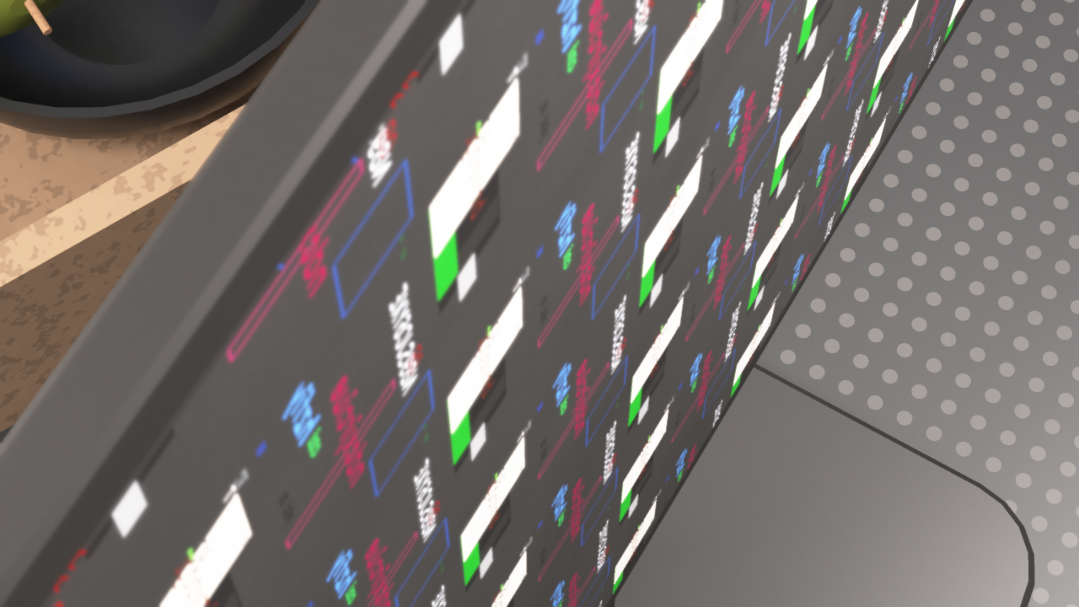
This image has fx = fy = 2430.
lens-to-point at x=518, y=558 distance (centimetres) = 39.1
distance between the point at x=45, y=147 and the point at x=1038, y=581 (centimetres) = 30.0
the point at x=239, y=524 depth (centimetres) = 23.7
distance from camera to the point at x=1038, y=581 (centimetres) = 64.0
